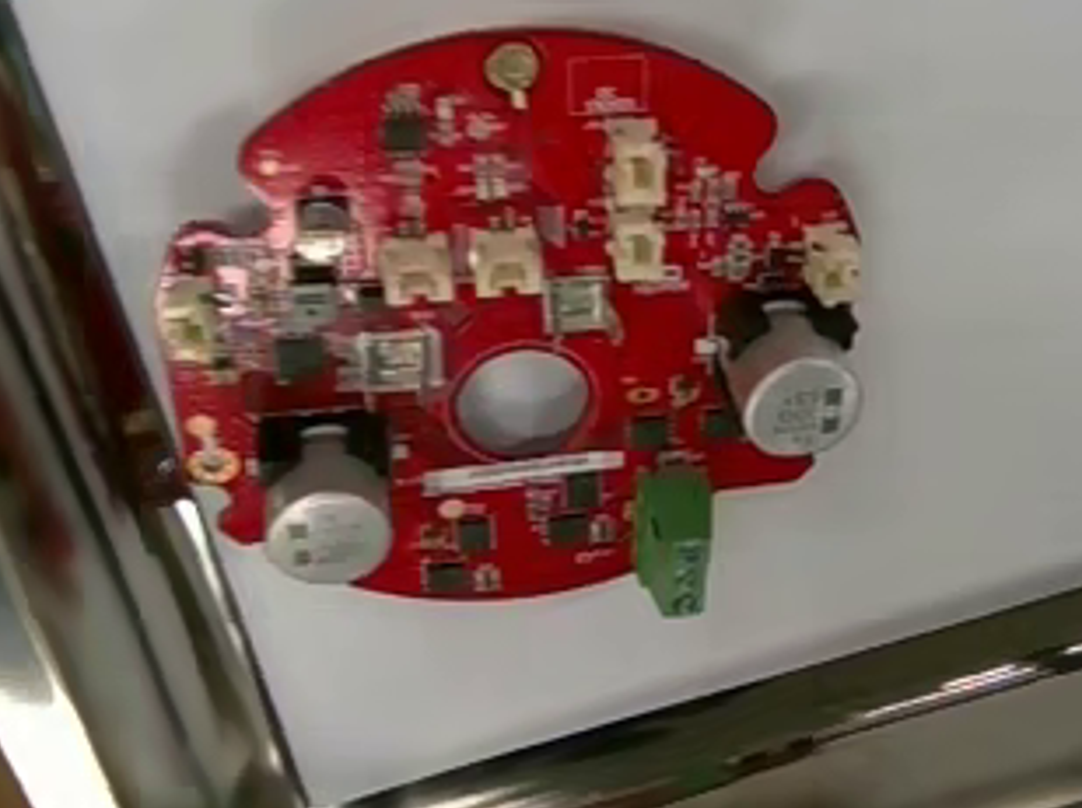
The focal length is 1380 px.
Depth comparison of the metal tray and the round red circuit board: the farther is the metal tray.
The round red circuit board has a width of 0.091 m.
